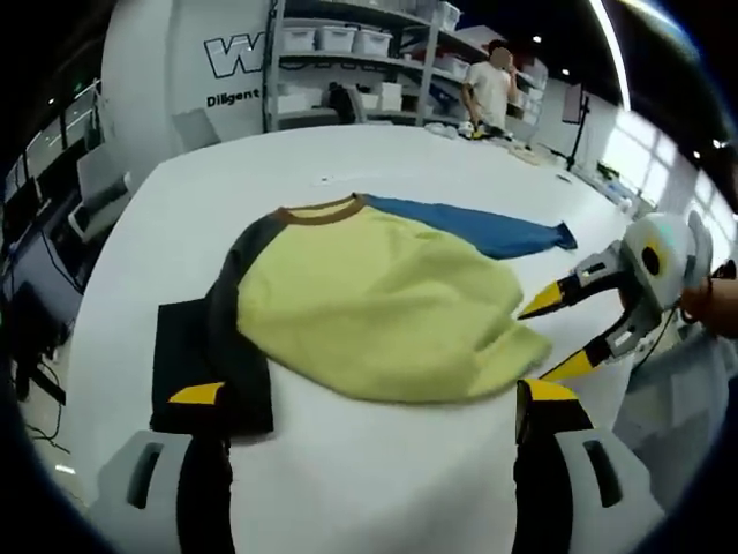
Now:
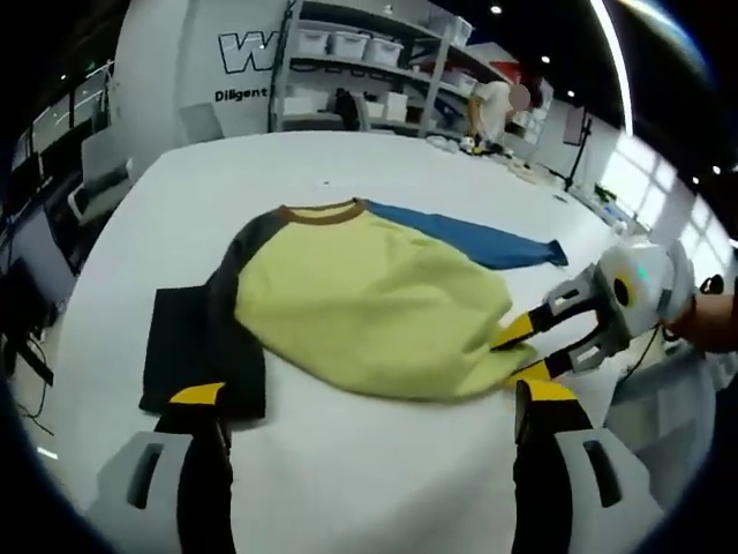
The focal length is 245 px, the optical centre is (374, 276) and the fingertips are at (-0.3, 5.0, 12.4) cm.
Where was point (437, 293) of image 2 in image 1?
[445, 289]
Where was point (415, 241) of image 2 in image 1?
[420, 235]
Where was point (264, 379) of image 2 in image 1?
[270, 390]
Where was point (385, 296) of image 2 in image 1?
[391, 295]
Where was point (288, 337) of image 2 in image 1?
[292, 345]
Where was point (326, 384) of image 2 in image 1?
[332, 392]
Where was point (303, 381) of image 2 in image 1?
[309, 390]
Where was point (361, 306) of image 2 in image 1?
[365, 308]
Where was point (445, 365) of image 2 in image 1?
[455, 365]
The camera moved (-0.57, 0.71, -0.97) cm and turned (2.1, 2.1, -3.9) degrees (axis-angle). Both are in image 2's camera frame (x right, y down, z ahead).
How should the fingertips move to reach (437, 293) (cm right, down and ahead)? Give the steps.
Match in image 1: (445, 289)
Lens distortion: small
With the camera's turn undone = (445, 289) rotated by (-2.1, -2.1, 3.9) degrees = (434, 302)
Parallax in y = 302 − 293 = 9 px, too small to triangulate
Depth by eye ≈ 22.1 cm
Right of the camera = (x − centre x) × depth / focal length = (437 − 374) × 22.1 / 245 = 5.7 cm
Down from the camera = (y − centre y) × depth / focal length = (293 − 276) × 22.1 / 245 = 1.5 cm
From the fingertips = (right, down, depth) − fingertips = (5.7, 1.5, 22.1) − (-0.3, 5.0, 12.4) = (6.0, -3.5, 9.7) cm
Between the fingers? no
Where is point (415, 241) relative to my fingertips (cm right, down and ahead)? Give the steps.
Match in image 1: (420, 235)
Lens distortion: small
With the camera's turn undone = (420, 235) rotated by (-2.1, -2.1, 3.9) degrees = (413, 247)
Parallax in y = 247 − 241 = 6 px, too small to triangulate
Depth by eye ≈ 33.3 cm
Right of the camera = (x − centre x) × depth / focal length = (415 − 374) × 33.3 / 245 = 5.6 cm
Down from the camera = (y − centre y) × depth / focal length = (241 − 276) × 33.3 / 245 = -4.8 cm
From the fingertips = (right, down, depth) − fingertips = (5.6, -4.8, 33.3) − (-0.3, 5.0, 12.4) = (5.9, -9.8, 20.9) cm
Between the fingers? no
